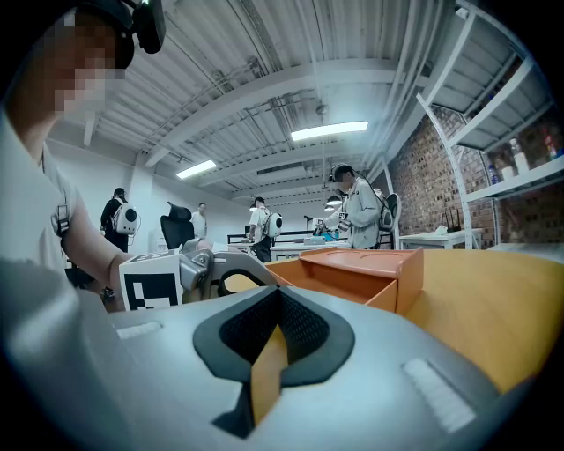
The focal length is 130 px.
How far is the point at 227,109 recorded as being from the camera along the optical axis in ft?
5.178

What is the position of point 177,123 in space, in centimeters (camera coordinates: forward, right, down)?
(183.3, -205.9, -194.6)

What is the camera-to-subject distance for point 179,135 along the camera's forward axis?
1.837 m

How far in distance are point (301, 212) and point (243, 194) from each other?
235.4 cm

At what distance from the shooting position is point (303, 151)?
3.153 meters

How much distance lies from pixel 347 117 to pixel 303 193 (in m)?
3.186

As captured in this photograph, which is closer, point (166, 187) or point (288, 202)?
point (166, 187)

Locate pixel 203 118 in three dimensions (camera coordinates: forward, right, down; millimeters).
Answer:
(1635, -1288, -1694)

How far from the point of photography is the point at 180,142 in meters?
2.003

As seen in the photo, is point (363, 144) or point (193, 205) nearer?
point (363, 144)

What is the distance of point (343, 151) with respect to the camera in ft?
9.520

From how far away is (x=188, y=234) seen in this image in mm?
1120

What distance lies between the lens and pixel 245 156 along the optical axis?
11.055 feet

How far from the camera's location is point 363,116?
1.853 meters

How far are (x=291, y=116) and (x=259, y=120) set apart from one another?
64.4 cm

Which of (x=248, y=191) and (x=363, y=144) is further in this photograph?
(x=248, y=191)

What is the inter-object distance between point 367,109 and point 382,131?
2.564 ft
